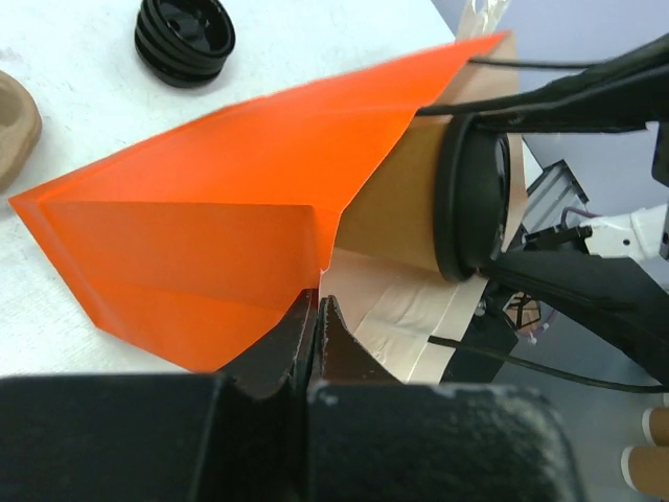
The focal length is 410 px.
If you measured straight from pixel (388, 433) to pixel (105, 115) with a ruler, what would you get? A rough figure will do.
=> It comes to 45 cm.
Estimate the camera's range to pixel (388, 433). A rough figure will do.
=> The depth is 3 cm.
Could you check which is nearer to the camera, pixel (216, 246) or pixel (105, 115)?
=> Should be pixel (216, 246).
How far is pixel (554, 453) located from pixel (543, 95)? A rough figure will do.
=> Approximately 17 cm.
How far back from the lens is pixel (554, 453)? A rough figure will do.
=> I'd estimate 3 cm.
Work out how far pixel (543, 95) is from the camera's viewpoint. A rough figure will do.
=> About 17 cm.
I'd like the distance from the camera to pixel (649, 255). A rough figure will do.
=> That's 42 cm.
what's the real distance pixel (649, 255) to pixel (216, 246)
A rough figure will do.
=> It comes to 46 cm.
